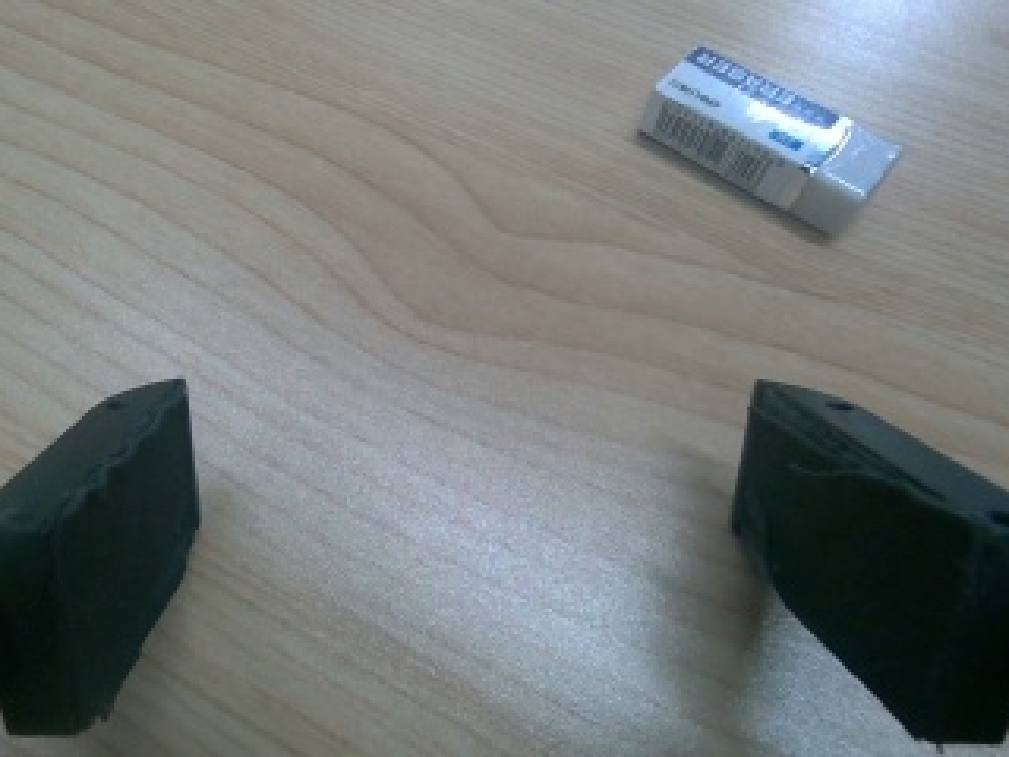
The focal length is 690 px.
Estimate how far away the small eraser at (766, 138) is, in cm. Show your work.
Physical size ≈ 4.3 cm
Edges: (659, 82), (871, 194)
Size in the image = sqrt((871 - 659)^2 + (194 - 82)^2) = 240 px
Distance = focal length * physical size / size in the image = 690 * 4.3 / 240 = 12.4 cm
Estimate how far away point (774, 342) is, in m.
0.117
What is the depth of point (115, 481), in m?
0.068
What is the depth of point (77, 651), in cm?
6.2
